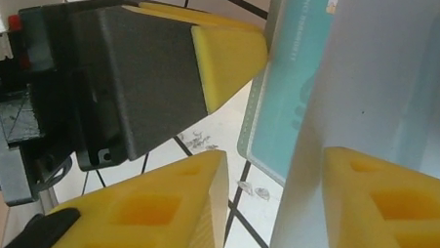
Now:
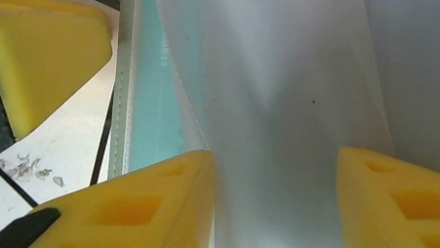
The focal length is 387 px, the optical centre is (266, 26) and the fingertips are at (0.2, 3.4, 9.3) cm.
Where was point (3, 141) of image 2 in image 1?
[201, 112]
